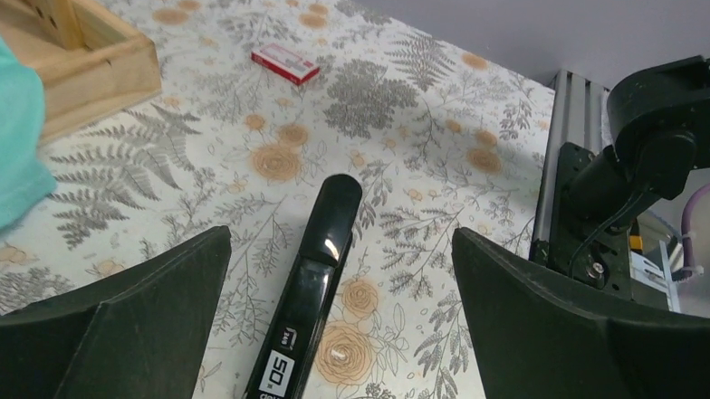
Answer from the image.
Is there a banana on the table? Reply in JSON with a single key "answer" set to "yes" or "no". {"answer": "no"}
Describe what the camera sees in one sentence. Two dark gripper fingers reach over a floral-patterned surface with a long glossy black object lying on it, a small red-and-white item further back, a wooden box and teal cloth on the left, and a black device on a metal rail at right.
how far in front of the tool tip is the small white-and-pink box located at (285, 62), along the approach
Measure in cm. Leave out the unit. 30.4
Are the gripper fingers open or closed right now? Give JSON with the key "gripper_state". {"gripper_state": "open"}
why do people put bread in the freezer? Freezing keeps bread from going mouldy or stale for much longer.
